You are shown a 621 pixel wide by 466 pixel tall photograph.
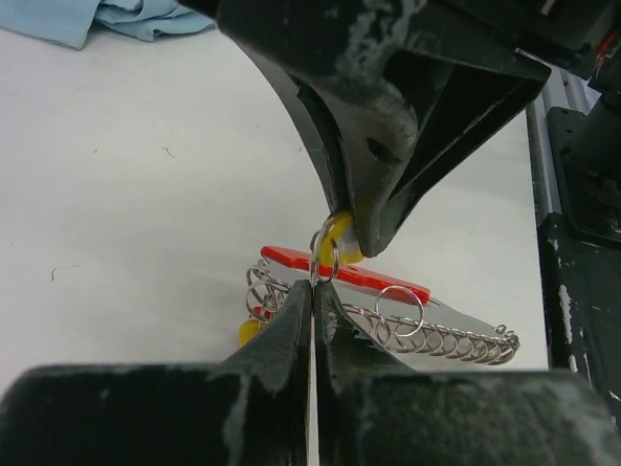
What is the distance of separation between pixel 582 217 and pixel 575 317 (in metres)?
0.097

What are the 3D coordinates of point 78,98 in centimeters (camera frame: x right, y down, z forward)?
(-22.0, -12.7, 38.8)

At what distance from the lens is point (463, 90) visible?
104 mm

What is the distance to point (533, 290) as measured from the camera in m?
0.280

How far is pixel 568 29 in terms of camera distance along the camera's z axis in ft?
0.227

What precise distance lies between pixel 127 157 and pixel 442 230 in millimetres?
260

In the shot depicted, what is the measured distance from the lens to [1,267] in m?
0.259

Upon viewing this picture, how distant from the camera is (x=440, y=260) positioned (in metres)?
0.291

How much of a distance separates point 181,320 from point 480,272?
0.203 m

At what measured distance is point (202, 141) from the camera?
1.180ft

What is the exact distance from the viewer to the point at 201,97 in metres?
0.407

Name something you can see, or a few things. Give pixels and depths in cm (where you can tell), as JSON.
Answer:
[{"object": "keyring", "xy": [334, 254]}, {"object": "yellow-headed key", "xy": [341, 230], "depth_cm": 13.0}]

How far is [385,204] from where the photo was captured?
0.394 ft

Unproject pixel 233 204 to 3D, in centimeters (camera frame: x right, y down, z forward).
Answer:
(-5.8, -2.1, 31.1)

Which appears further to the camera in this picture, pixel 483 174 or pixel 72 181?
pixel 483 174

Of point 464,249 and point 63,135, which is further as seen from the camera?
point 63,135

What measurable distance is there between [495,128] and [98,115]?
36.2 cm

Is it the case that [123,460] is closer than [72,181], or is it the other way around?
[123,460]
